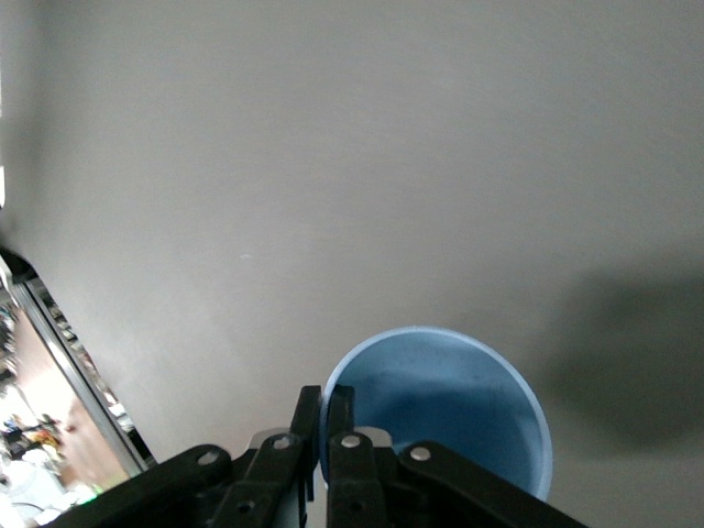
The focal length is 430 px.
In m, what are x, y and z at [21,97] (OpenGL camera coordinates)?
(-0.507, 0.260, -0.643)

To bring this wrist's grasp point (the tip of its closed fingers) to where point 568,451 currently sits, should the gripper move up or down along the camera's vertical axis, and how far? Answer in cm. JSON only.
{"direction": "down", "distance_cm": 5.2}

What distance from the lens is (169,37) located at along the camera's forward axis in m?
0.354

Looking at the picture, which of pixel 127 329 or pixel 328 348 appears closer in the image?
pixel 328 348

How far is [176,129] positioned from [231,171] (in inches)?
3.25

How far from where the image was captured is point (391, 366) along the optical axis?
182 millimetres

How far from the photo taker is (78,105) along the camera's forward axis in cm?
52.2

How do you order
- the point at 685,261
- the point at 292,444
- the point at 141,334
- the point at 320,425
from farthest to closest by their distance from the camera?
the point at 141,334
the point at 685,261
the point at 320,425
the point at 292,444

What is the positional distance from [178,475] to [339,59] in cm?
23.7

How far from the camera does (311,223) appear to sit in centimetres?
33.3

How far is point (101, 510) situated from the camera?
0.093m

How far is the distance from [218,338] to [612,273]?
44.4 centimetres

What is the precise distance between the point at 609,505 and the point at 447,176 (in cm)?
22.5

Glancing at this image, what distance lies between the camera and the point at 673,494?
0.759 ft

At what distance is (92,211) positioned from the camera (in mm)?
639

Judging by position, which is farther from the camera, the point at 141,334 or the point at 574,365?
the point at 141,334

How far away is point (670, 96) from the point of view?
0.166 metres

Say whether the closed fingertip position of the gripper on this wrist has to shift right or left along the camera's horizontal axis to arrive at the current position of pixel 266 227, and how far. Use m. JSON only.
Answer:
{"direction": "left", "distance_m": 0.067}

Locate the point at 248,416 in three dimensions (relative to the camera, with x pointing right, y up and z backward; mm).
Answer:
(-143, -197, -567)

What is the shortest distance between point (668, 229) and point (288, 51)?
0.240 m

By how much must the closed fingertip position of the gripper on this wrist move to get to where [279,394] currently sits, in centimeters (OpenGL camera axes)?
(-7.5, -8.0, -31.8)

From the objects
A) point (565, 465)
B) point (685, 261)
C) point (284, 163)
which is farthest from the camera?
point (284, 163)

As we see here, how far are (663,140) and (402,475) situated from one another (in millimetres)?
169

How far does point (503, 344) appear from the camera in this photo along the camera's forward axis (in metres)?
0.264

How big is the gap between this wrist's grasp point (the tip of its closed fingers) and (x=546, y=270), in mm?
143

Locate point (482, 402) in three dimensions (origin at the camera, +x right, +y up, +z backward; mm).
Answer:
(52, -55, -175)

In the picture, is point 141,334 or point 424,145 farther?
point 141,334
